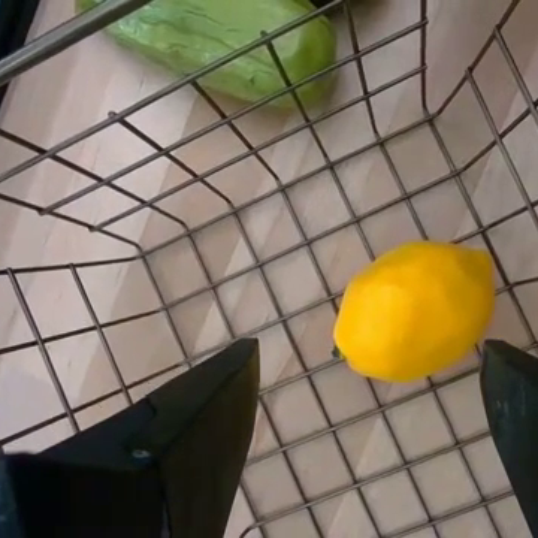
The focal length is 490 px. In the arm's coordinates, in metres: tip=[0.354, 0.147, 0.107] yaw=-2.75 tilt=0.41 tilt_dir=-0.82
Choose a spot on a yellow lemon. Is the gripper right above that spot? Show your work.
Yellow lemon: pixel (416, 313)
Going straight down, the gripper lands at: (389, 330)
Error right in the picture ≈ 0.009 m
Error up in the picture ≈ 0.006 m
Picture right, in the arm's axes = (cos(yaw), sin(yaw)) = (cos(-2.75), sin(-2.75)) = (-0.924, -0.382)
Picture up, in the arm's axes = (-sin(yaw), cos(yaw)) = (0.382, -0.924)
Move = error right × picture right + error up × picture up = 0.009 × (-0.924, -0.382) + 0.006 × (0.382, -0.924) = (-0.006, -0.009) m
New position = tip + move = (0.354, 0.147) + (-0.006, -0.009) = (0.348, 0.138) m
Distance to move = √((-0.006)² + (-0.009)²) = 0.011 m
Lined up (within 0.02 m)? 0.011 < 0.02, so yes
